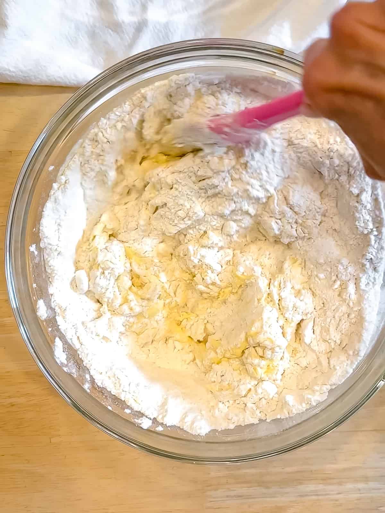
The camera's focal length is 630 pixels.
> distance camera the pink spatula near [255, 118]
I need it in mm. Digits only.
430
